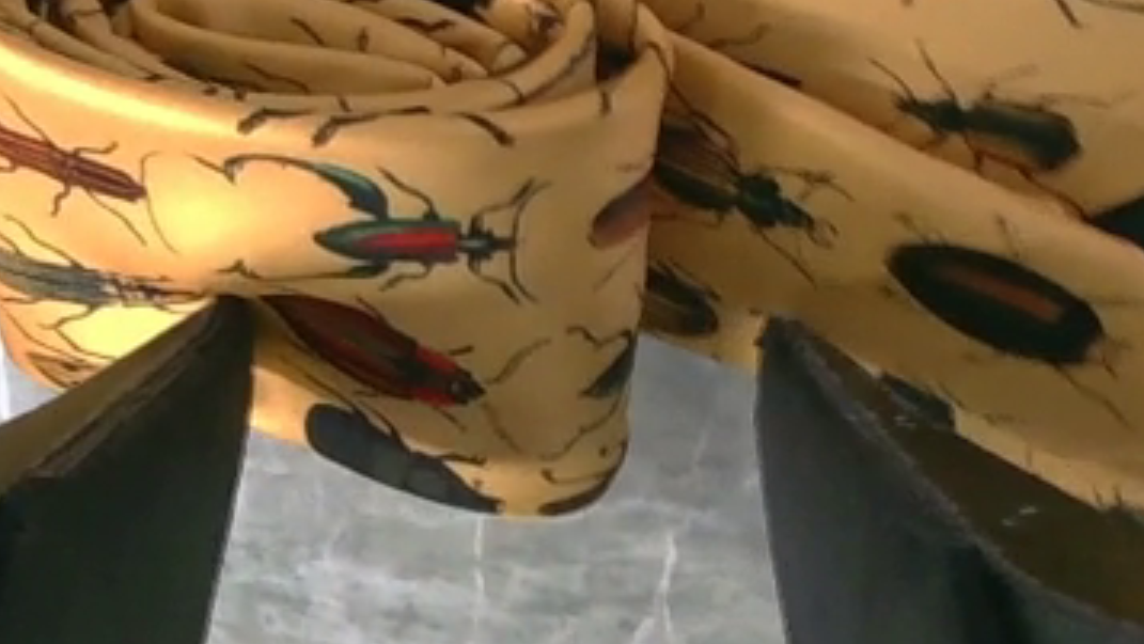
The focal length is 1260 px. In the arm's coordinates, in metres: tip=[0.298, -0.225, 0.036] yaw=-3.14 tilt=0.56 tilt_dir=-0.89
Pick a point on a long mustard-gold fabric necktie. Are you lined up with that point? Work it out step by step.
Long mustard-gold fabric necktie: at (610, 110)
Going straight down, the gripper lands at: (503, 339)
Error right in the picture ~ 0.015 m
Error up in the picture ~ 0.035 m
Picture right, in the arm's axes = (cos(yaw), sin(yaw)) = (cos(-3.14), sin(-3.14)) = (-1.000, -0.002)
Picture up, in the arm's axes = (-sin(yaw), cos(yaw)) = (0.002, -1.000)
Move = error right * picture right + error up * picture up = 0.015 * (-1.000, -0.002) + 0.035 * (0.002, -1.000) = (-0.015, -0.035) m
New position = tip + move = (0.298, -0.225) + (-0.015, -0.035) = (0.283, -0.260) m
Distance to move = sqrt((-0.015)**2 + (-0.035)**2) = 0.038 m
Lined up (within 0.02 m)? 0.038 >= 0.02, so no
